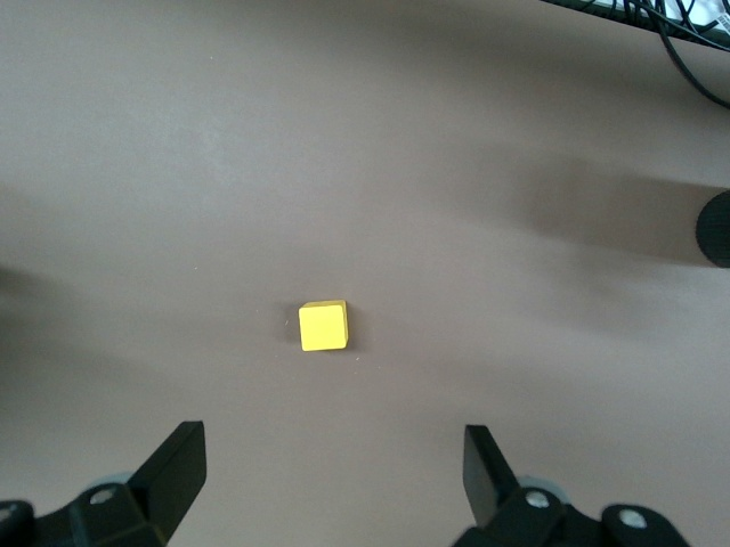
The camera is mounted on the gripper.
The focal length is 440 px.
teleop here, will the block fit between the pads at 10 centimetres open? (Y/N)
Y.

What is the distance between the camera and the block, in centimeters? Number only.
49.4

